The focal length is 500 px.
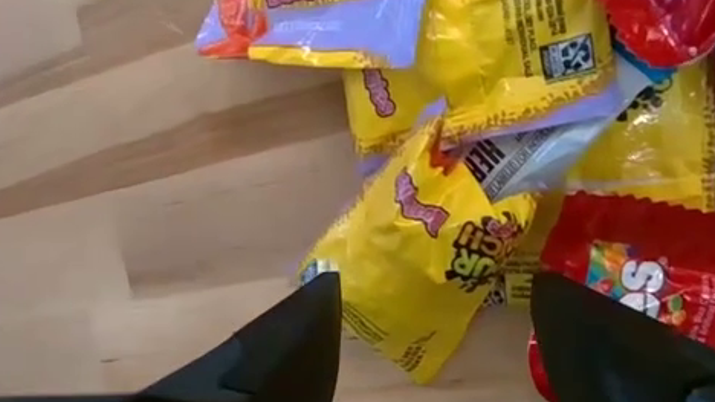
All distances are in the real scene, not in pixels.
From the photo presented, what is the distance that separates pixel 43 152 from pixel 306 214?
121mm

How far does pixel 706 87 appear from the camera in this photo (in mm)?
117

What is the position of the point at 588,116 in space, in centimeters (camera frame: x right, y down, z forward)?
(5.9, -2.2, 12.2)

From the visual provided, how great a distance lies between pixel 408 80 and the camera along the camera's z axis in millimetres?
141

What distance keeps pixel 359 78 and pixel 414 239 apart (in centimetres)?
5.4

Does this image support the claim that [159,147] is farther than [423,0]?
Yes

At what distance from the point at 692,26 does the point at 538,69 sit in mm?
35

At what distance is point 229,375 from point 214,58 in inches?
5.62

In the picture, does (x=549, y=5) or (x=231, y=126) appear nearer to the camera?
(x=549, y=5)

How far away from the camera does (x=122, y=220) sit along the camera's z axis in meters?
0.202

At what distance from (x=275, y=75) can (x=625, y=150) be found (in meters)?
0.113

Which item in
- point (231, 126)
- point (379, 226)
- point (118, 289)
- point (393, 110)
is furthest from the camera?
point (118, 289)

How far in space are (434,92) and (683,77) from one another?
63 millimetres

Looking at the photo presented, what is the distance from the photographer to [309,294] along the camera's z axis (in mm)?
93

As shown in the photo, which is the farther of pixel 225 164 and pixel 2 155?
pixel 2 155

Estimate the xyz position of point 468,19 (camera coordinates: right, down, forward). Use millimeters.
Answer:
(30, -49, 133)

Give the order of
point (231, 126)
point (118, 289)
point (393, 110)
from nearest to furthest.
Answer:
point (393, 110), point (231, 126), point (118, 289)

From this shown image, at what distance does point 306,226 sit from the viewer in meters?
0.174

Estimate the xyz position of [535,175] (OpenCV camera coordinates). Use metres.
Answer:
(0.048, -0.007, 0.129)

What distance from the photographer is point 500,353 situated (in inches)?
6.04

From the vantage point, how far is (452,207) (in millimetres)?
123

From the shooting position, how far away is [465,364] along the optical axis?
0.518 ft

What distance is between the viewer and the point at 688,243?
0.404 feet
